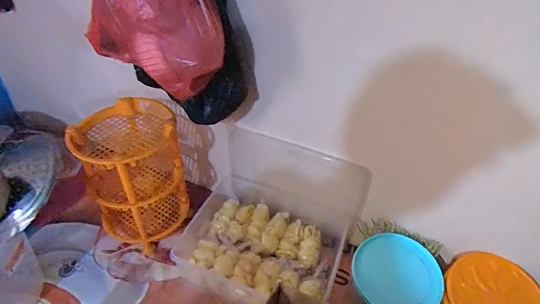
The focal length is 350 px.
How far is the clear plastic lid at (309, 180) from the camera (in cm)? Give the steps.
Edge pixels: (229, 142), (367, 197)
Physical size ≈ 38.8 cm
Size in pixels = √((367 − 229)² + (197 − 142)²) = 149 px
Distance = focal length × physical size ÷ size in pixels = 350 × 38.8 ÷ 149 = 91.1 cm
